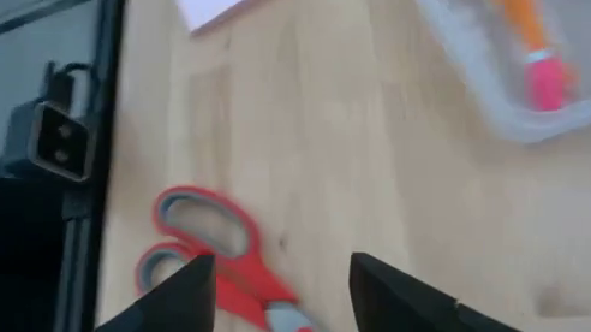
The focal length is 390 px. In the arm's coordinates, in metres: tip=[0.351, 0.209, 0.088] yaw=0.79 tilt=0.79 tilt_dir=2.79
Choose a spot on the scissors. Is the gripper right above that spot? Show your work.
Scissors: at (256, 297)
Going straight down, the gripper lands at: (351, 301)
Error right in the picture ~ -0.045 m
Error up in the picture ~ 0.003 m
Picture right, in the arm's axes = (cos(yaw), sin(yaw)) = (cos(0.79), sin(0.79)) = (0.704, 0.710)
Picture up, in the arm's axes = (-sin(yaw), cos(yaw)) = (-0.710, 0.704)
Move = error right * picture right + error up * picture up = -0.045 * (0.704, 0.710) + 0.003 * (-0.710, 0.704) = (-0.034, -0.030) m
Target = tip + move = (0.351, 0.209) + (-0.034, -0.030) = (0.317, 0.179) m
Length of the move = sqrt((-0.034)**2 + (-0.030)**2) = 0.045 m
Lined up (within 0.02 m)? 0.045 >= 0.02, so no
